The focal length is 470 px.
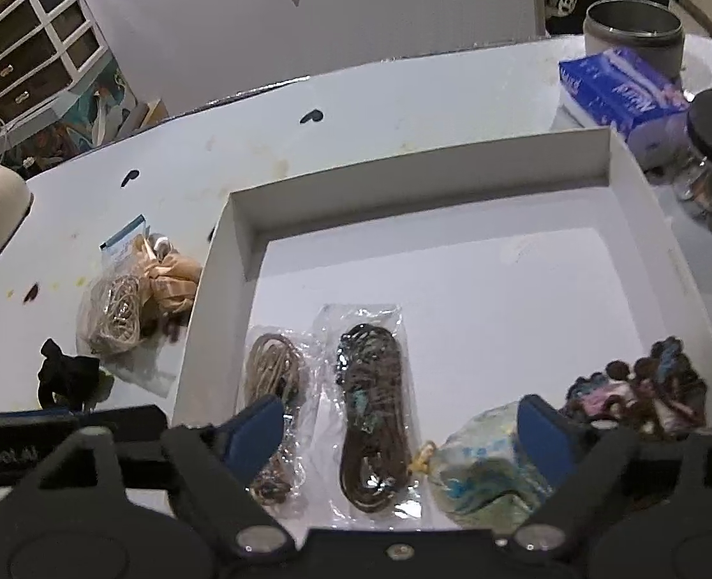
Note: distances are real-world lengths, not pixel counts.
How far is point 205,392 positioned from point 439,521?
0.578 ft

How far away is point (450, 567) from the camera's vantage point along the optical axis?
0.050 m

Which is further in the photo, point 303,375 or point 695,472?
point 303,375

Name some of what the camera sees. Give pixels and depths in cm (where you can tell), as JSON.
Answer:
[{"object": "pale blue pouch", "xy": [480, 469], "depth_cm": 20.3}, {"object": "black hair tie", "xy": [65, 378]}, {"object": "bagged tan cord", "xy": [274, 378]}, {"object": "grey tin", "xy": [634, 29]}, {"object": "blue tissue pack", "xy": [620, 92], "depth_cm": 32.2}, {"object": "bagged dark cord", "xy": [371, 409]}]

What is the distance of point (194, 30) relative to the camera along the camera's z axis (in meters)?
1.083

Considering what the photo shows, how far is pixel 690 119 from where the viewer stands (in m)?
0.263

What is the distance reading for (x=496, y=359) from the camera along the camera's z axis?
291 mm

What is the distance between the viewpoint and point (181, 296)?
1.258 feet

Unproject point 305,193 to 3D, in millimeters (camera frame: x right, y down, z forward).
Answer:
(-42, -79, 386)

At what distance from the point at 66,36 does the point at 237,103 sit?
0.785 metres

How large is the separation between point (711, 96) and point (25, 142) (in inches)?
54.16

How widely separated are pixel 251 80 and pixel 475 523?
49.94 inches

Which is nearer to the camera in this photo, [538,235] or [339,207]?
[538,235]

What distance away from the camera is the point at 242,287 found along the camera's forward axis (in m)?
0.385

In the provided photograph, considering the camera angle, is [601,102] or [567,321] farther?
[601,102]

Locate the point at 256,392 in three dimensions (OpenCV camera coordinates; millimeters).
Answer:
(-70, 71, 320)

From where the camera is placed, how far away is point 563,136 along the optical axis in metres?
0.324

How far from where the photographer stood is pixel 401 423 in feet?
0.907
